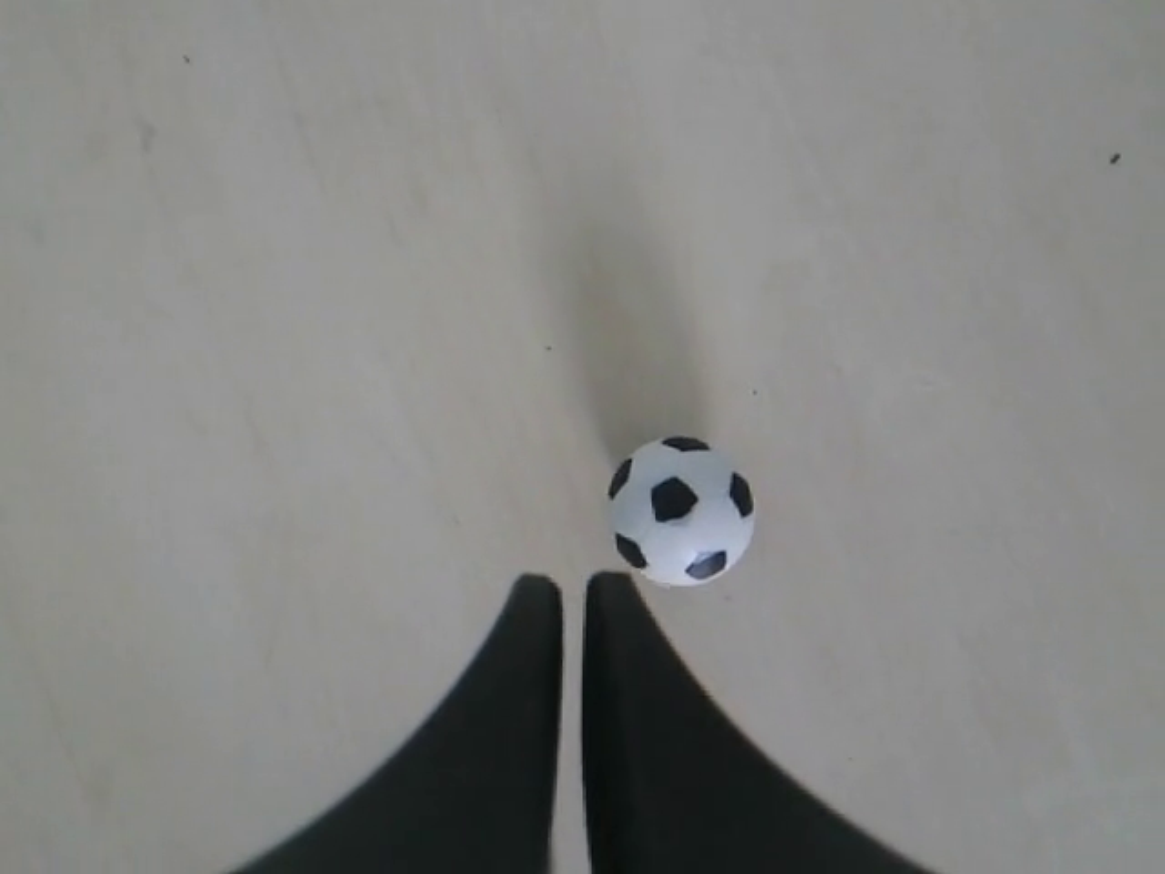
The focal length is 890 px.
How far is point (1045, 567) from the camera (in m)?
0.223
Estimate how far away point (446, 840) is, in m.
0.062
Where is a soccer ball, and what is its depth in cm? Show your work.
Pixel: (681, 501)
Edge pixels: (676, 437), (687, 586)
Apparent span = sqrt((687 - 676)^2 + (586 - 437)^2) = 149 px
Physical span: about 3.4 cm
Depth = focal length * physical span / apparent span = 890 * 3.4 / 149 = 20.3 cm
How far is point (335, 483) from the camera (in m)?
0.237
